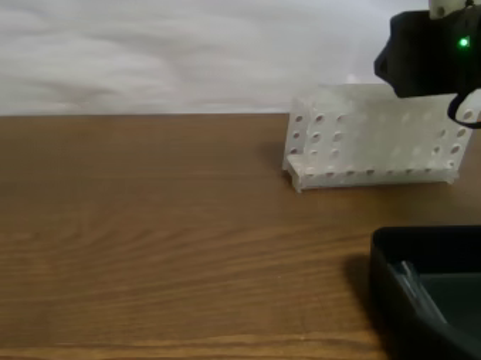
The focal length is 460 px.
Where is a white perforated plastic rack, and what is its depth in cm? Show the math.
Location: (369, 139)
Edges: (287, 139), (468, 129)
Size in the image = √((468 − 287)² + (139 − 129)²) = 181 px
Actual size ≈ 17.7 cm
Depth = focal length × actual size ÷ size in the image = 460 × 17.7 ÷ 181 = 45.0 cm
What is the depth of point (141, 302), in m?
0.335
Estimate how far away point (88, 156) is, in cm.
52.8
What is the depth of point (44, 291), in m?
0.343
